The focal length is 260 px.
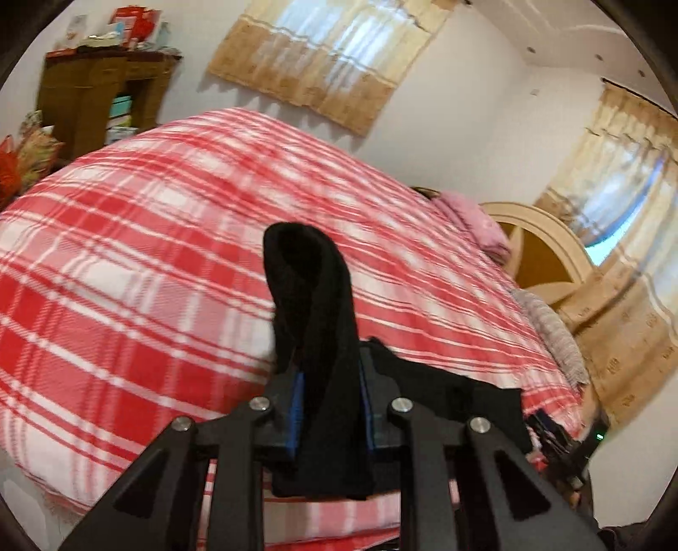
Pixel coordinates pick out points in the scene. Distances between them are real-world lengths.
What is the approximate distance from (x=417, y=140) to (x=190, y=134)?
223.2 centimetres

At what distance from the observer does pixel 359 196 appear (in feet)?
2.443

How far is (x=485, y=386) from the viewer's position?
348 millimetres

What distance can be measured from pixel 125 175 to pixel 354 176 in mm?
817

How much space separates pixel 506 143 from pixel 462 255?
169.6 cm

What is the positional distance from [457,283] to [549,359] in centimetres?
55.9

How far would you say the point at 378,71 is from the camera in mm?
1557

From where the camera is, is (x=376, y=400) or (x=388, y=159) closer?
(x=376, y=400)

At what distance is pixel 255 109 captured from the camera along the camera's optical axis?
172.2 centimetres

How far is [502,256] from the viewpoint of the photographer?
1399 mm

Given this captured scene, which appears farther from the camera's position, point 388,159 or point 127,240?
point 388,159

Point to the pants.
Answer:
[314, 305]

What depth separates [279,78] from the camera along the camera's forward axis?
1527mm

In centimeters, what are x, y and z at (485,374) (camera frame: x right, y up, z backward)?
(28.3, -15.5, -39.6)

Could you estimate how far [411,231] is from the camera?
0.759 m

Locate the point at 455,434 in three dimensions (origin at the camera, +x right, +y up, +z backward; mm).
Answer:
(39, -45, -65)

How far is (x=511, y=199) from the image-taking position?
5.104 ft
